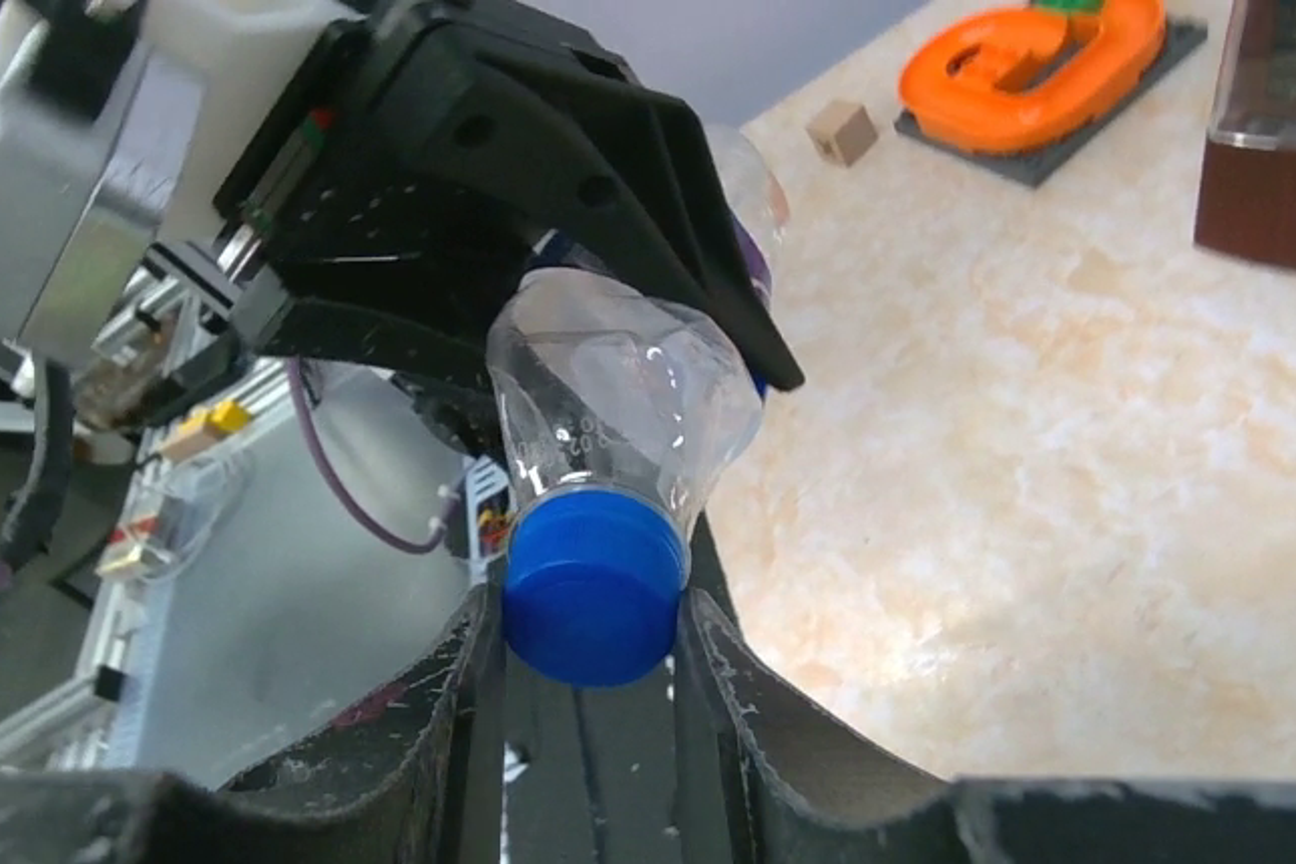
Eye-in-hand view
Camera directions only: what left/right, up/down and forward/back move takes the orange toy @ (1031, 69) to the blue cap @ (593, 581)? Left: 0.254 m / down: 0.269 m / back: 0.390 m.
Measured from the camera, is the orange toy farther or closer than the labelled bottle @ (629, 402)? Farther.
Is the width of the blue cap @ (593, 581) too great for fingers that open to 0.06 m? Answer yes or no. No.
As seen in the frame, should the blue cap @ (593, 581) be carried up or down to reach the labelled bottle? Up.
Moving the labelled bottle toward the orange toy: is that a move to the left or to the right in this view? Right.
